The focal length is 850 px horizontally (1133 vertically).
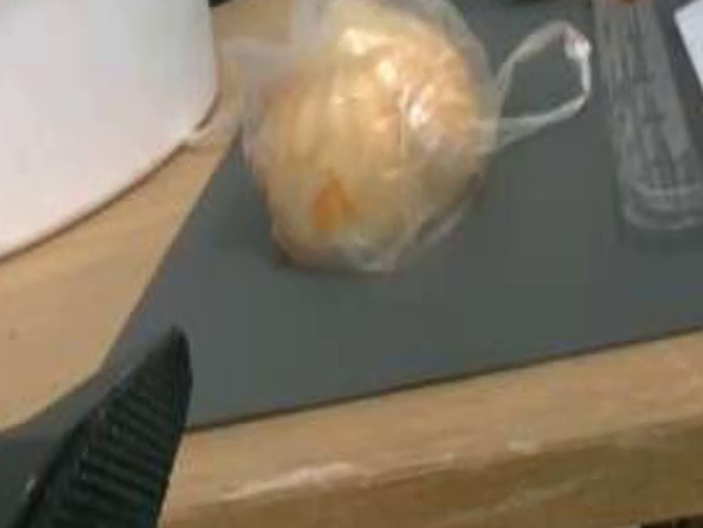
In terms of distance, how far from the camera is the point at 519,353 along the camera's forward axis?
0.222 m

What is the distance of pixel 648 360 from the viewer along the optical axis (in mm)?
203

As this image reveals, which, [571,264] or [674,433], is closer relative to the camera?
[674,433]

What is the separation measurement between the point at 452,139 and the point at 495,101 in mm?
25

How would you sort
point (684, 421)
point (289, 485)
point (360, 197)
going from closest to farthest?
1. point (684, 421)
2. point (289, 485)
3. point (360, 197)

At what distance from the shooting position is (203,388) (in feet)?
0.854

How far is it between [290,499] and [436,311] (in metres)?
0.062

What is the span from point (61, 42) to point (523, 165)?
7.70 inches

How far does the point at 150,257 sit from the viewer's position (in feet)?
1.137

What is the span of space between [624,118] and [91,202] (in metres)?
0.237

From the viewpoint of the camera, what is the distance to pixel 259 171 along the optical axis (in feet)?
0.987

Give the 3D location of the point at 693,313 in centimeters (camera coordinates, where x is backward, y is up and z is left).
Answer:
(-20.9, -1.0, -8.8)

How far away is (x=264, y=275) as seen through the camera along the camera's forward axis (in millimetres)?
300

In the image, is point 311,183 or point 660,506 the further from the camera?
point 311,183

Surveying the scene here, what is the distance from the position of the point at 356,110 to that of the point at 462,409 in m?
0.092

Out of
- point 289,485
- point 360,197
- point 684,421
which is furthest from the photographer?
point 360,197

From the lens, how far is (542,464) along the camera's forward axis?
19.6 cm

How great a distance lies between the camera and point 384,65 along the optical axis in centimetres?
27.8

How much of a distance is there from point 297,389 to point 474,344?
5.1 centimetres

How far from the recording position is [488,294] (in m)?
0.246

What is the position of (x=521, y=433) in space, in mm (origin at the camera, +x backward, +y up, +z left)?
(-200, -31, -41)

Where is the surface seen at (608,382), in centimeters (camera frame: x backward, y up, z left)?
(-20.2, -2.2, -6.3)

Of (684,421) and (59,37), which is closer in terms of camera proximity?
(684,421)
